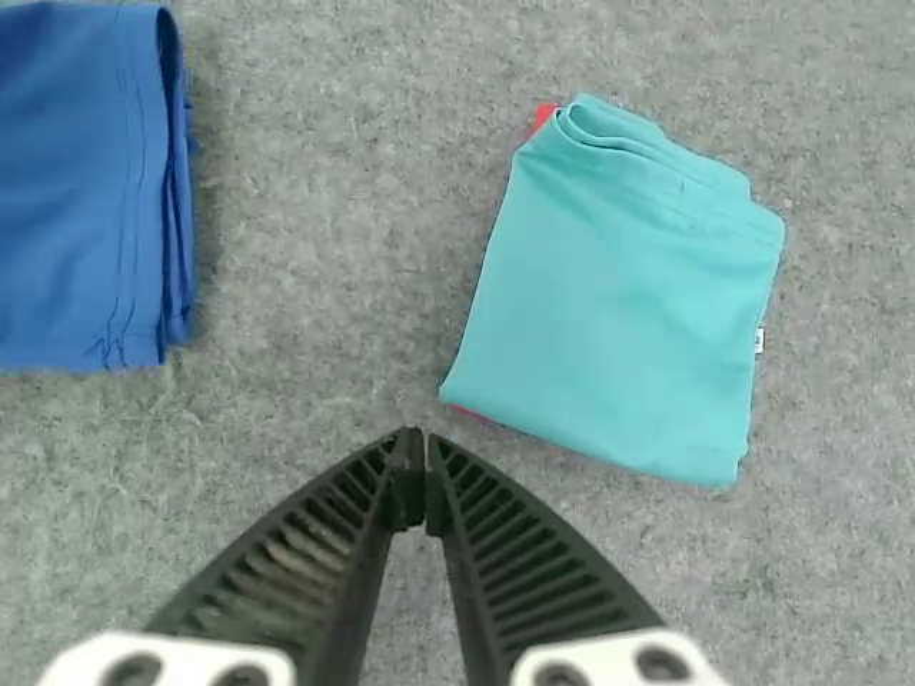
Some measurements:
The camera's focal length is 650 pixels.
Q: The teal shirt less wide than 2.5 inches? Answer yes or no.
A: No
